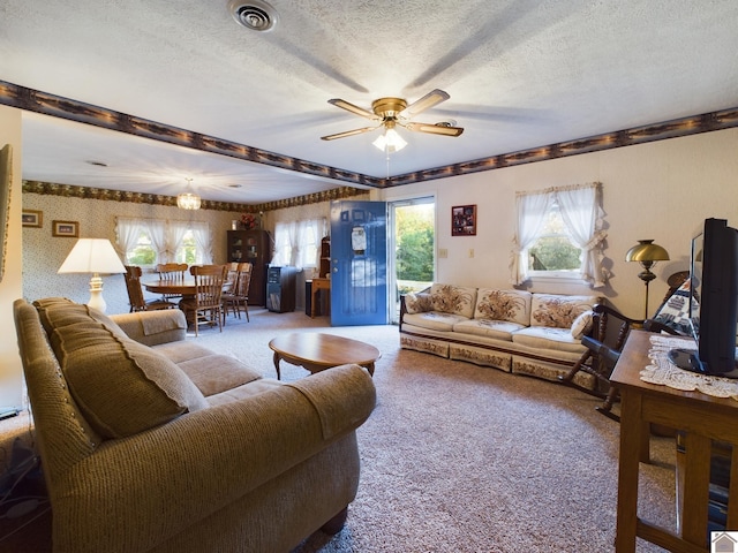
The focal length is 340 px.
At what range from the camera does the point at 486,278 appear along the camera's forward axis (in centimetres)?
439

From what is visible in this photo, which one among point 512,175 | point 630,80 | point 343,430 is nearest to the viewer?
point 343,430

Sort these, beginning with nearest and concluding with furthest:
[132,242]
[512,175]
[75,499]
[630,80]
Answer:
1. [75,499]
2. [630,80]
3. [512,175]
4. [132,242]

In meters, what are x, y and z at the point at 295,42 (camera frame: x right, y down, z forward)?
(-0.41, -1.32, 1.93)

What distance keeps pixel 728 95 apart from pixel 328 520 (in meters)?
3.91

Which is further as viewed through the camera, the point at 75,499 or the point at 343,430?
the point at 343,430

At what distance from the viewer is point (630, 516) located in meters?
1.18

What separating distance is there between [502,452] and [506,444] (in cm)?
10

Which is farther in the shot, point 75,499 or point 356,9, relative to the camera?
point 356,9

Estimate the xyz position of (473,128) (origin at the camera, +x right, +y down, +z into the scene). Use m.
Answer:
(1.00, -1.43, 3.29)

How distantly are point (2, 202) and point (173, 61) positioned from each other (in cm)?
127

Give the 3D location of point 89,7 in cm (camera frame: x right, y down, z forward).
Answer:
(-136, -131, 167)

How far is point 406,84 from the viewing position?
2.41m

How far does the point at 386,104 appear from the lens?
2576 mm

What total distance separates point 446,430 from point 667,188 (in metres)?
3.05

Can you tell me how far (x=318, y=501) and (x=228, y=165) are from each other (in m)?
4.24

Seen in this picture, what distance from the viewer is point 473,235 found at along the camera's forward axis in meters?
4.49

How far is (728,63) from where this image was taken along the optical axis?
2.15m

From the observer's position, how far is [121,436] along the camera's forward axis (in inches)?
32.7

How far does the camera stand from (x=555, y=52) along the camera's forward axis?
202 cm

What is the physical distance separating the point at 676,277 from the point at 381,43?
10.4ft

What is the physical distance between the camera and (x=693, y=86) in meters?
2.46

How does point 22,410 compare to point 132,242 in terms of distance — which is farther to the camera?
point 132,242
